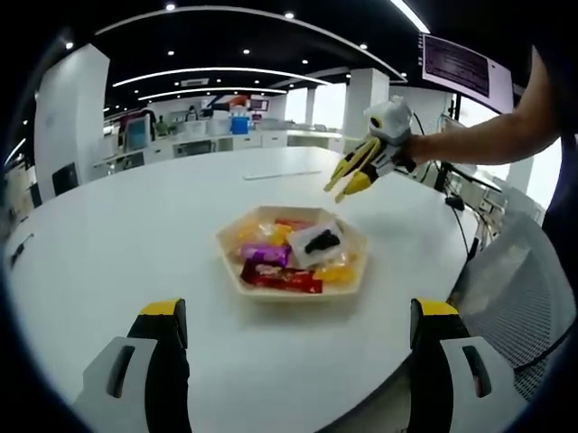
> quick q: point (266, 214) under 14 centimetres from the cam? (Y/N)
N
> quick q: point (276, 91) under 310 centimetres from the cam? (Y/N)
N
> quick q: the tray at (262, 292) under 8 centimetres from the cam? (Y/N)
N
